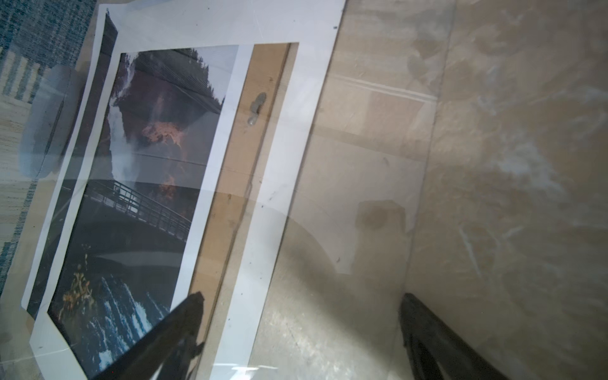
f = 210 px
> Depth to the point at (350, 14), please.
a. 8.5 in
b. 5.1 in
b
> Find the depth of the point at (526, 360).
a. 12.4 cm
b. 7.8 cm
b
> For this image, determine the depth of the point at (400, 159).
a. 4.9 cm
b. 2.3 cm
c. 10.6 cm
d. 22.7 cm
c
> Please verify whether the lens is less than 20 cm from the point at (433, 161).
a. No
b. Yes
b
